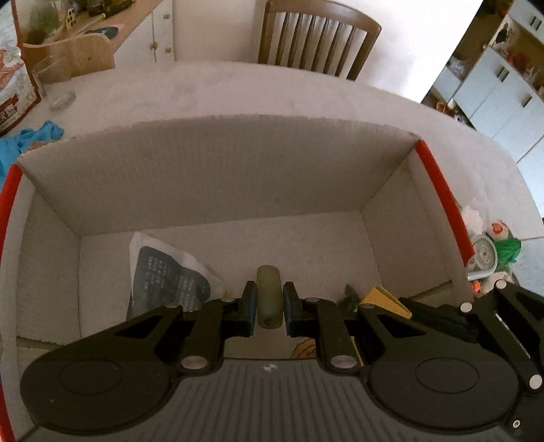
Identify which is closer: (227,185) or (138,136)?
(138,136)

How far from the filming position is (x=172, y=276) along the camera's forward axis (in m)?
0.140

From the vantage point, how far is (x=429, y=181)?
14.8 centimetres

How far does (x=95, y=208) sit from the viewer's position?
0.154 meters

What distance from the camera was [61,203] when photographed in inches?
5.31

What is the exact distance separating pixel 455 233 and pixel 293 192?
12.1 centimetres

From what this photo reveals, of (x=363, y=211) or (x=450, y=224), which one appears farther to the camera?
(x=363, y=211)

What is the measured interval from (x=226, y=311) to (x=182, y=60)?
3.536 ft

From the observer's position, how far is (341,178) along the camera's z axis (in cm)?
18.5

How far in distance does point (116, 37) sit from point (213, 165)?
0.429 meters

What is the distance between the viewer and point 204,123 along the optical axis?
123mm

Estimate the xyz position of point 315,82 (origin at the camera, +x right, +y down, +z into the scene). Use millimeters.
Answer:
(70, -221, 341)

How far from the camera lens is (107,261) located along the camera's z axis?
17.8cm

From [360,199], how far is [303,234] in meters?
0.062

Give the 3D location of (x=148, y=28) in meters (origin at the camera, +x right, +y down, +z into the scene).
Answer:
(-0.298, -0.490, 0.433)

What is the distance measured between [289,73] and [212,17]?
0.684m

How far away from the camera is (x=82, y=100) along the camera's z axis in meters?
0.256

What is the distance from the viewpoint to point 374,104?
34.7 centimetres

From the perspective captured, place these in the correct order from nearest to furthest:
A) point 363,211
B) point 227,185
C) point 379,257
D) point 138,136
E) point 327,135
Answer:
point 138,136, point 327,135, point 227,185, point 379,257, point 363,211

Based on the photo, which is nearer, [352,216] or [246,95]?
[352,216]

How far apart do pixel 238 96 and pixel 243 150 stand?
0.193 meters

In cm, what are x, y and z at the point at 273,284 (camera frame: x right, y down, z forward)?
(0.2, 3.2, 13.9)

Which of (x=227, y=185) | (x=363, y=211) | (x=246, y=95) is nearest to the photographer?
(x=227, y=185)
